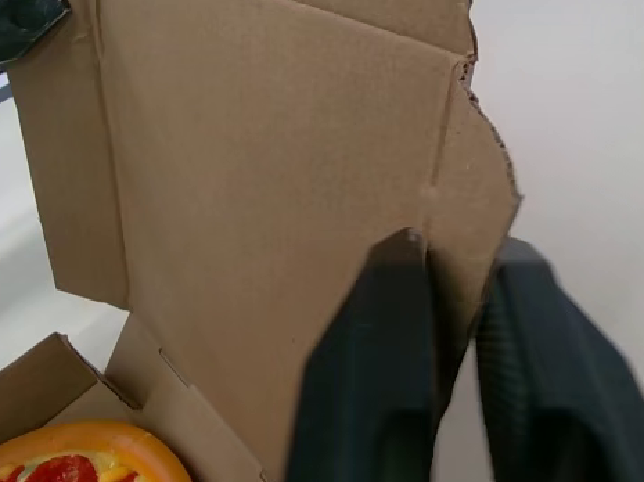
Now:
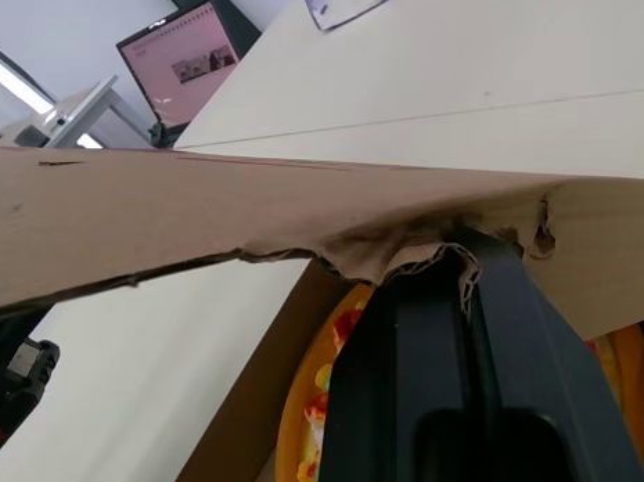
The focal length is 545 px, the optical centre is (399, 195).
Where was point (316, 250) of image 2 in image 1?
on the gripper
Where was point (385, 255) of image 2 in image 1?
on the gripper
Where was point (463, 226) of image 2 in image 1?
on the gripper
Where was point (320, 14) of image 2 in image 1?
hidden
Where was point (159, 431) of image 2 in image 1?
out of view
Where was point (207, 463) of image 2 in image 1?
out of view
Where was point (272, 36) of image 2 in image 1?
out of view
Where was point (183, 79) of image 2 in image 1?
out of view
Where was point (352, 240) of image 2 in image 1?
on the gripper
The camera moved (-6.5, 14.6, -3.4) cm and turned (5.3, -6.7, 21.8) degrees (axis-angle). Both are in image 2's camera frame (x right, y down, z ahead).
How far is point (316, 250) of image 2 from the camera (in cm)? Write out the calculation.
Match in image 1: it moves with the camera, so can't triangulate
Depth by eye ≈ 6.8 cm
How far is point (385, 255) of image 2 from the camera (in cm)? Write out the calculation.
Match in image 1: it moves with the camera, so can't triangulate
Depth by eye ≈ 7.3 cm
